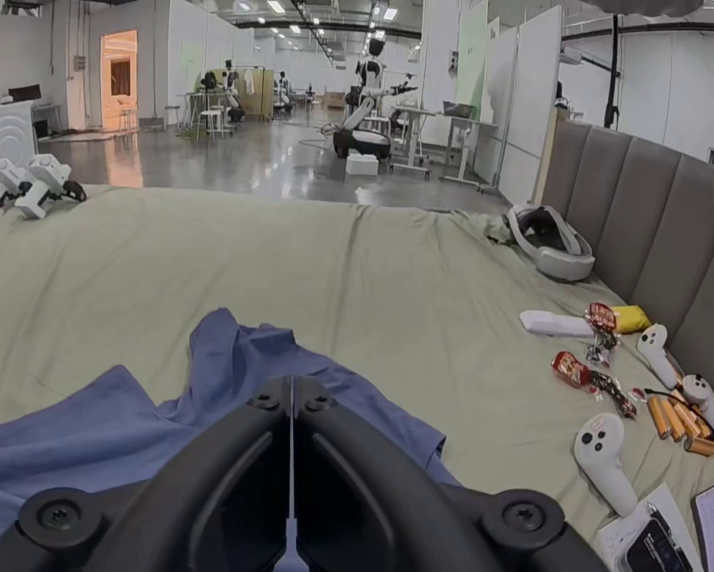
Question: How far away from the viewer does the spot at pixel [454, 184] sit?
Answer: 3577 mm

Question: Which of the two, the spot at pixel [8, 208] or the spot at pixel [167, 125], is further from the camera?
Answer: the spot at pixel [167, 125]

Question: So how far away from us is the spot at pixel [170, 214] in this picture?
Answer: 735 mm

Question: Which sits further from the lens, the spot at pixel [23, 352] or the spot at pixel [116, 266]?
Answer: the spot at pixel [116, 266]

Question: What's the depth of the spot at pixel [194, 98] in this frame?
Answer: 5350 mm

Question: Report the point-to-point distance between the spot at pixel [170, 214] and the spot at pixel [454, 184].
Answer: 3387 mm

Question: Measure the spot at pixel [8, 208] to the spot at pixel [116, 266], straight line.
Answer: 706 mm

